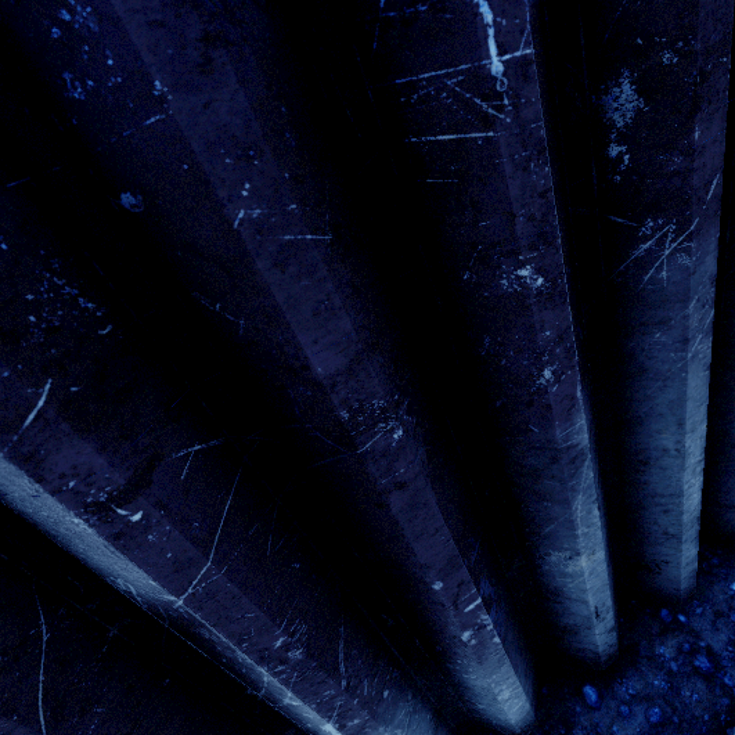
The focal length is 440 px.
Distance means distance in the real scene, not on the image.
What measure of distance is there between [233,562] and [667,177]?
137 centimetres

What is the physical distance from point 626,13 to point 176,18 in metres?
0.88

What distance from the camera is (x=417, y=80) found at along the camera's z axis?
812mm

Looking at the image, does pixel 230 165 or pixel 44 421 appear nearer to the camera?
pixel 230 165

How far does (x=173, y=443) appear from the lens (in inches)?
36.1

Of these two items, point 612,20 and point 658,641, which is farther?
point 658,641

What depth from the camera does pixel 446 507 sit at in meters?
1.21

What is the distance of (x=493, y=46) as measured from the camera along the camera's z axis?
0.76 m

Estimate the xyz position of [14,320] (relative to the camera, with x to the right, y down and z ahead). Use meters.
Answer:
(-0.53, -0.07, 0.71)

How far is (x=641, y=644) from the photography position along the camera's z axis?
79.8 inches

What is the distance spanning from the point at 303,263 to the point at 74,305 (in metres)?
0.39

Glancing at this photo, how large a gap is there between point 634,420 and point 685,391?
193mm

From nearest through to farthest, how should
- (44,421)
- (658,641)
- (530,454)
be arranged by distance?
1. (44,421)
2. (530,454)
3. (658,641)

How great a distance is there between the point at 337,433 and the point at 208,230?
18.9 inches

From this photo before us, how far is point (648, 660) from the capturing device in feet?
6.47

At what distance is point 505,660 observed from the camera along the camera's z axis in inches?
64.3

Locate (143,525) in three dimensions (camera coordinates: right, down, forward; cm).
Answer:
(-43, 31, 88)

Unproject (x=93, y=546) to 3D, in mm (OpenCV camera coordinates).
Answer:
(-546, 359, 917)

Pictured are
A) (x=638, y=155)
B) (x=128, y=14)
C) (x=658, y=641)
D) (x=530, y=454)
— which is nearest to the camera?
(x=128, y=14)

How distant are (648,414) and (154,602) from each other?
157cm

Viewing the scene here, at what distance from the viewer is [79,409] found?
78cm

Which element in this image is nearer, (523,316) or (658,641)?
(523,316)

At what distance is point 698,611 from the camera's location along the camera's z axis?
201 cm
